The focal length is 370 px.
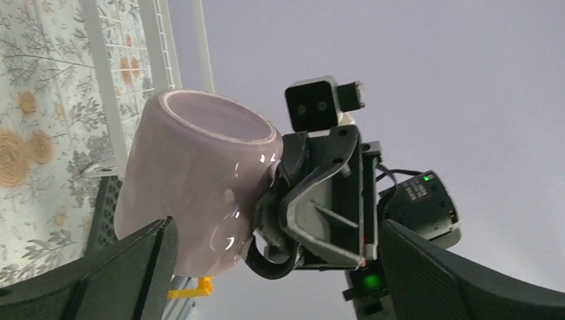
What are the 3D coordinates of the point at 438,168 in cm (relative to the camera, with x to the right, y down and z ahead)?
(31.6, 1.7, 74.3)

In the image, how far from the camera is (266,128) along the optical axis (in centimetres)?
20.9

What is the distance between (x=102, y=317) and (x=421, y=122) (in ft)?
2.407

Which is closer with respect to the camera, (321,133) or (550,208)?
(321,133)

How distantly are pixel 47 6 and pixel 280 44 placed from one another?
1.420ft

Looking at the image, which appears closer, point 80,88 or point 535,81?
point 80,88

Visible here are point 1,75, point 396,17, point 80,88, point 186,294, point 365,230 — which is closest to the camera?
point 365,230

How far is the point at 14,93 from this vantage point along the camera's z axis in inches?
11.67

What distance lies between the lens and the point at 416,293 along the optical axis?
0.104 m

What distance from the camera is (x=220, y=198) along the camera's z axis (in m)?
0.182

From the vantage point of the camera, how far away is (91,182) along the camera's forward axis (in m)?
0.401

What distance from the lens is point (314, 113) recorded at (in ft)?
1.024

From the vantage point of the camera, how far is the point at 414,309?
0.106 m

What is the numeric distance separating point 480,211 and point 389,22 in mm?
426

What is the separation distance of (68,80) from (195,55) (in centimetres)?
35.2

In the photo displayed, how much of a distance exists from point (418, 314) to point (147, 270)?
8.3 centimetres

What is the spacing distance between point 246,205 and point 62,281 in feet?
0.385

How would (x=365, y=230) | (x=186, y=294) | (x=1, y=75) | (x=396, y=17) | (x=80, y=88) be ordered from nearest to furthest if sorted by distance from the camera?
(x=365, y=230) → (x=1, y=75) → (x=80, y=88) → (x=186, y=294) → (x=396, y=17)

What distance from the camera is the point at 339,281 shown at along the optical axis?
30.26 inches

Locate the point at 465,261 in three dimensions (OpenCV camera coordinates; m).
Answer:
(0.048, 0.027, 0.096)

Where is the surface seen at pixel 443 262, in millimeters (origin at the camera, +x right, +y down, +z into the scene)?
(42, 26, 94)

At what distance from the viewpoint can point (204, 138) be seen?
0.172 m

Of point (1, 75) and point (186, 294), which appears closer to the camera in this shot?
point (1, 75)
